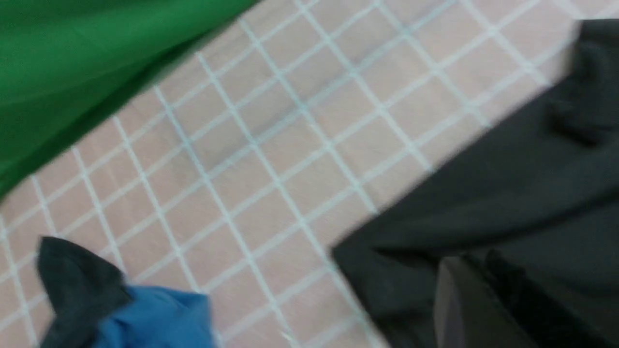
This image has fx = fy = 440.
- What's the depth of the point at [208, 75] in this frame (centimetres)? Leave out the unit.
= 36.8
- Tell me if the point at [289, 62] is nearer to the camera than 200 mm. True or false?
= false
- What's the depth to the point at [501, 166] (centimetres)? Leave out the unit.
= 28.1
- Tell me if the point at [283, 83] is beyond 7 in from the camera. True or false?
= true
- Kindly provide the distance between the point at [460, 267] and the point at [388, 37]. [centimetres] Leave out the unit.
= 25.5
